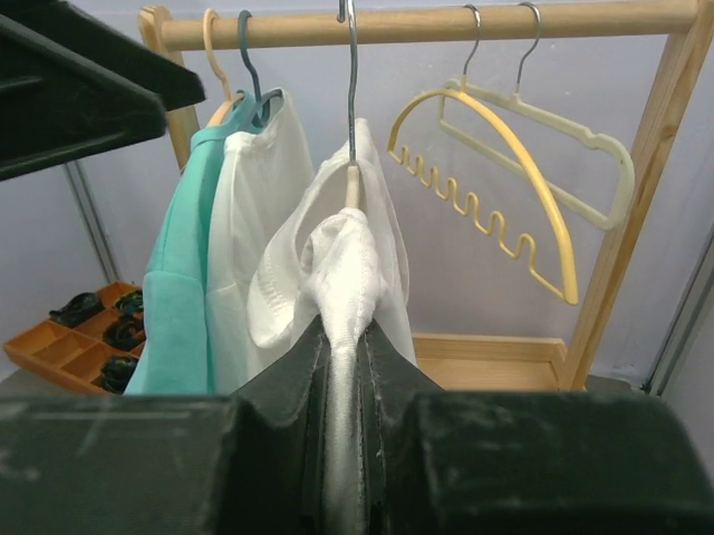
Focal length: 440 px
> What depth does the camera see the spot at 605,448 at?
About 0.031 m.
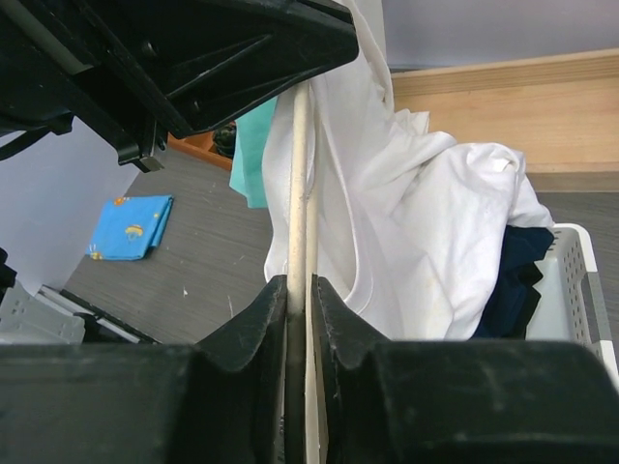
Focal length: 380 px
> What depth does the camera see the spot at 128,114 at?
About 0.147 m.
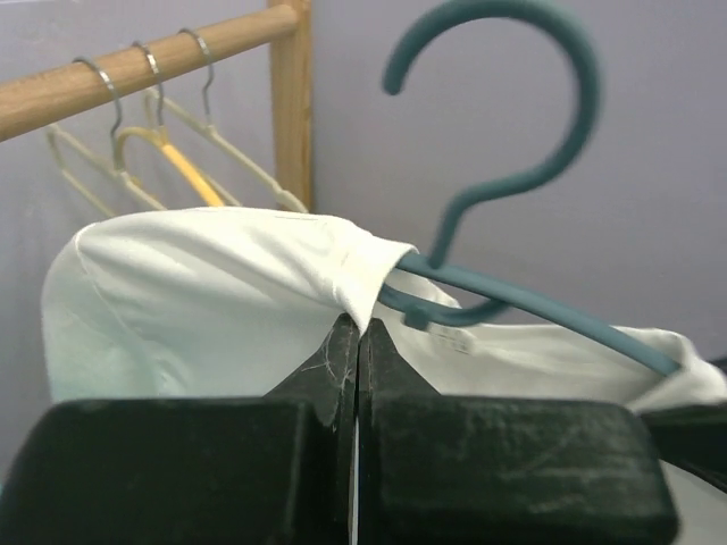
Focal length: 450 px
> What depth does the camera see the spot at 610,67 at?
About 0.479 m.
